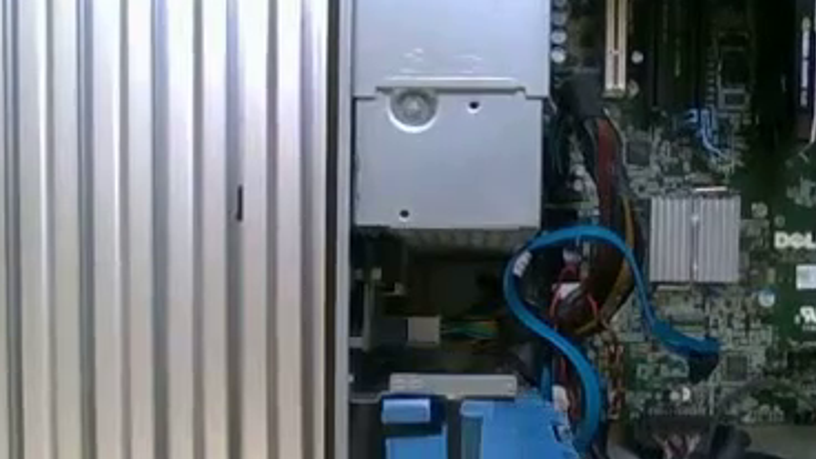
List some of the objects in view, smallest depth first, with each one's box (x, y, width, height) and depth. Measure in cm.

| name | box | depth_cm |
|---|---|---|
| blue cable | [503, 224, 215, 226] | 33.5 |
| black cable | [545, 104, 25, 80] | 40.0 |
| blue cable | [681, 109, 44, 51] | 42.5 |

